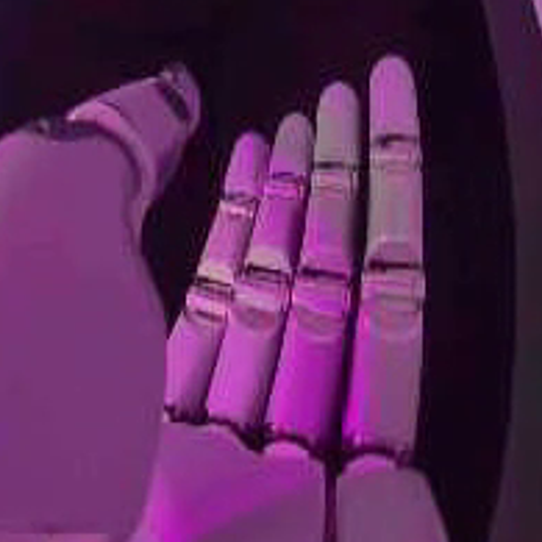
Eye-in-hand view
I want to know how far the spot at pixel (418, 76) is from the camera.
(A) 61.0 centimetres
(B) 96.3 centimetres
=> A
Judging from the image, how far is the spot at pixel (396, 6) from the spot at pixel (120, 34)?
(A) 119.8 centimetres
(B) 55.3 centimetres
=> B
Along the viewing direction, how far away is the spot at pixel (187, 45)?
(A) 65.2 centimetres
(B) 119.7 centimetres
=> A
Estimate depth: the spot at pixel (120, 34).
(A) 112.3 centimetres
(B) 66.9 centimetres
=> B
What is the direct line distance between the spot at pixel (268, 9) and the spot at pixel (187, 45)?
(A) 16.6 centimetres
(B) 10.9 centimetres
=> A
Would you say the spot at pixel (287, 48) sits under 46 centimetres away from the camera?
(A) No
(B) Yes
=> A
Straight-line distance, the spot at pixel (287, 48) to the spot at pixel (418, 76)?
(A) 10.9 centimetres
(B) 49.6 centimetres
(C) 23.3 centimetres
=> C
What's the distance from my viewpoint to the spot at pixel (396, 6)?
(A) 91.9 centimetres
(B) 63.6 centimetres
=> B
